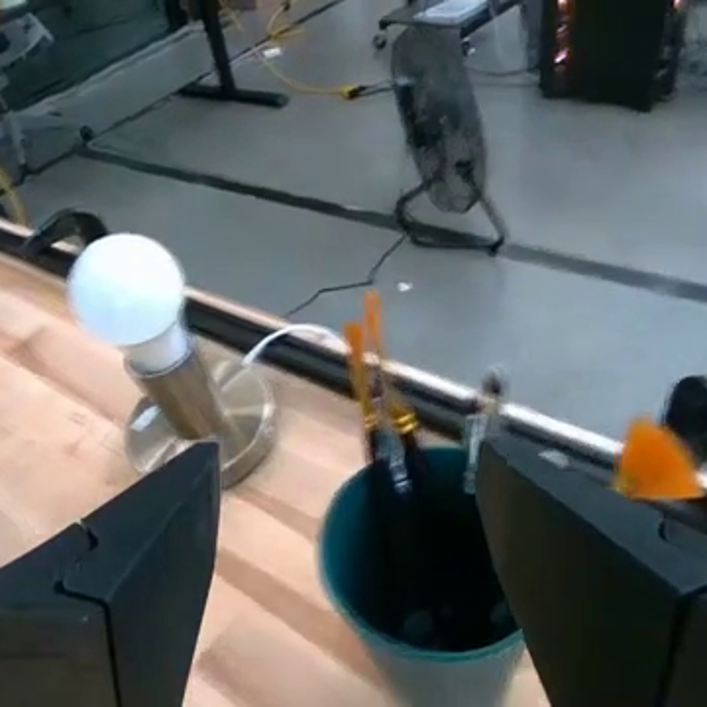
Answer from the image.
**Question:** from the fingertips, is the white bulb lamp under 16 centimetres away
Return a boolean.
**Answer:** false

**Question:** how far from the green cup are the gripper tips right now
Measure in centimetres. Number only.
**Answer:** 13.5

